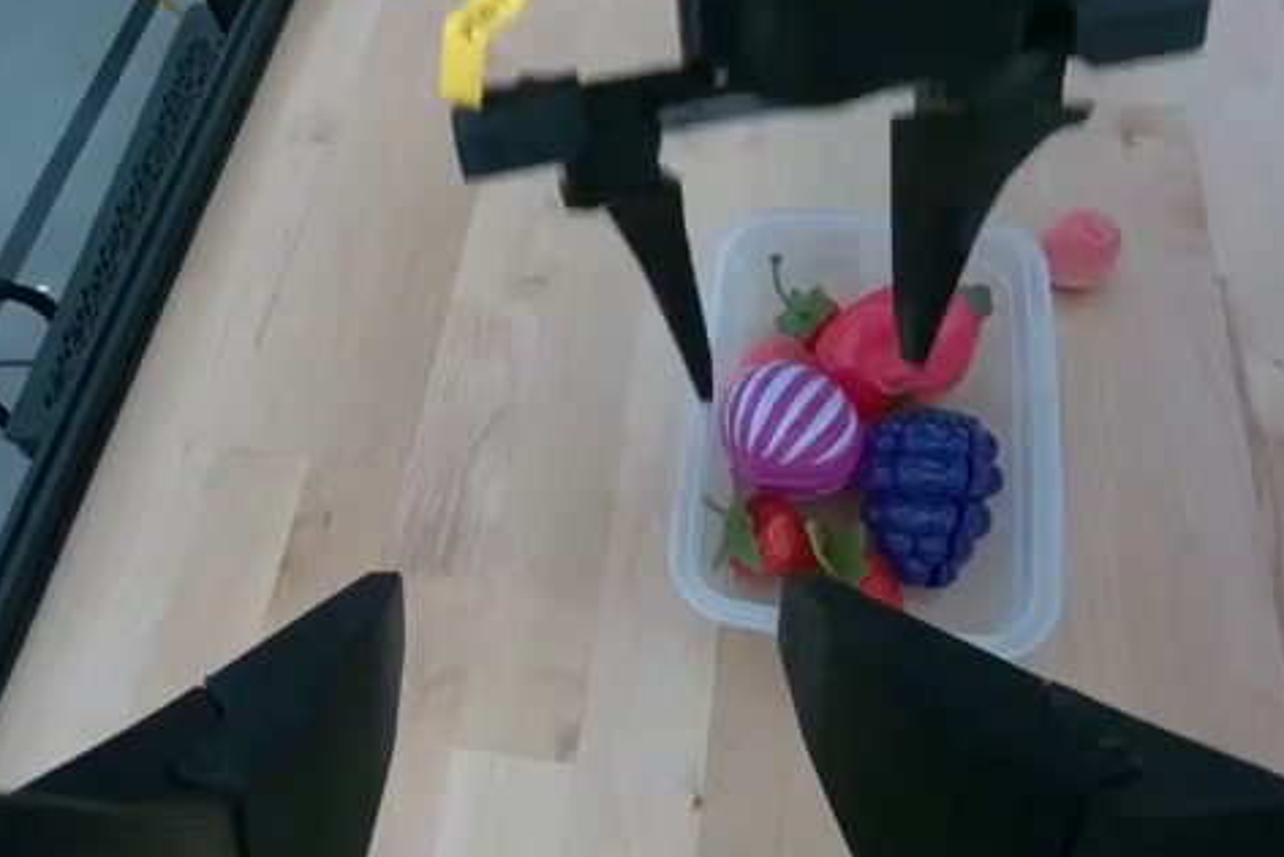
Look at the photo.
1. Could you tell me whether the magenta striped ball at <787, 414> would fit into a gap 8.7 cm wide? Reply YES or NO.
YES
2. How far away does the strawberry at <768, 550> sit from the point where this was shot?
31.9 cm
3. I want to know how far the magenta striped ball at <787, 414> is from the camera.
31.5 cm
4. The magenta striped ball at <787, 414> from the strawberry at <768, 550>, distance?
4.9 cm
